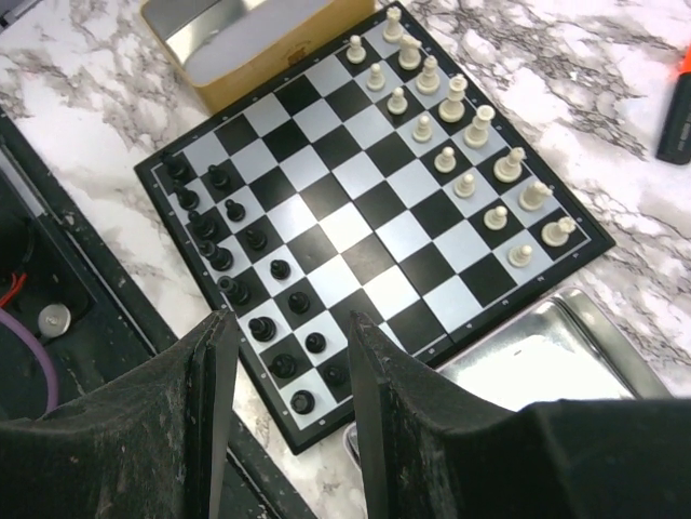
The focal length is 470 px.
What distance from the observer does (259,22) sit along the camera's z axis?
44.9 cm

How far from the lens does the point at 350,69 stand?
411 millimetres

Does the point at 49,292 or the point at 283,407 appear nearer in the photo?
the point at 283,407

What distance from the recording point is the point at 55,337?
0.38 metres

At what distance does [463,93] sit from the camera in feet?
1.21

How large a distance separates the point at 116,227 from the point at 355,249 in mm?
218

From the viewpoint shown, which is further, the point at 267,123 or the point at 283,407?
the point at 267,123

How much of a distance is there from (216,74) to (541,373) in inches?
14.96

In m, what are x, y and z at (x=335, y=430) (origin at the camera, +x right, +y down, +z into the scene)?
(-0.008, 0.128, 0.352)

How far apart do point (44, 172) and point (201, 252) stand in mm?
218

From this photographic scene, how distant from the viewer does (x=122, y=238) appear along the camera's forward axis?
403 millimetres

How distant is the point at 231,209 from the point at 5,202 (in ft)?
0.77

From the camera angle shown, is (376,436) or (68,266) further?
(68,266)

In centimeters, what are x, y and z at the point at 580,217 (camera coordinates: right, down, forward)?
(17.5, -3.1, 36.6)

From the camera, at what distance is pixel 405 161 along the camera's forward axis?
38.5 centimetres

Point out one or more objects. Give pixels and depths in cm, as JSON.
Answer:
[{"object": "silver tray", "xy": [538, 346], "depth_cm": 35.6}]

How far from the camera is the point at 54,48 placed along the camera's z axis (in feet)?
1.52

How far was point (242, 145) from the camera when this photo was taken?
40.0 centimetres
